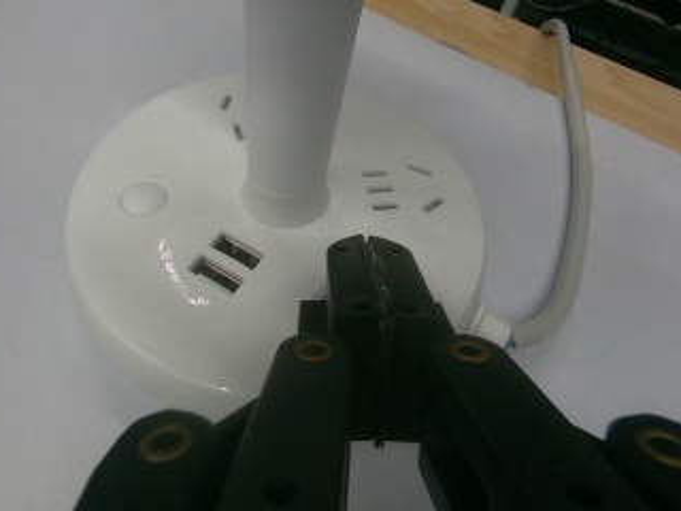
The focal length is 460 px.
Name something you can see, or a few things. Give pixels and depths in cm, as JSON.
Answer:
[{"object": "round button", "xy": [141, 199], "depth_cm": 12.3}, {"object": "stem", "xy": [299, 105], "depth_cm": 8.9}]

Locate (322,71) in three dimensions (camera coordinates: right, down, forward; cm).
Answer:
(-0.4, -3.6, 8.9)

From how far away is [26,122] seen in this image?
17.0 centimetres

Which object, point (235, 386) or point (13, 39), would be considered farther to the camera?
point (13, 39)

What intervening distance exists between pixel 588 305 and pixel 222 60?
18.2 centimetres

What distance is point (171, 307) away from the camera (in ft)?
0.35

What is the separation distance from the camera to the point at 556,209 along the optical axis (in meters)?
0.19

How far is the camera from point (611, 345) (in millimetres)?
156

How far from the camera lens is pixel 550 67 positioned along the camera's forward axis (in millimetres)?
284

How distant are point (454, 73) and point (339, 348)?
0.20 metres

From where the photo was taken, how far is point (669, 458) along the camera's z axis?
0.06m

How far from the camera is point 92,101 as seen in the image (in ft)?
0.60

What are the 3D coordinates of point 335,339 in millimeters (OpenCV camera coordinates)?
(-1, 14, 75)

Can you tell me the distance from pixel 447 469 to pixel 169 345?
0.07 meters

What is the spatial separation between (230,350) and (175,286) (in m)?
0.02

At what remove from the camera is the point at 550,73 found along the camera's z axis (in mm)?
280

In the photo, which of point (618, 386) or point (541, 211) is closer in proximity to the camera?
point (618, 386)

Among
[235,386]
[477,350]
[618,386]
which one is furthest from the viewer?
[618,386]
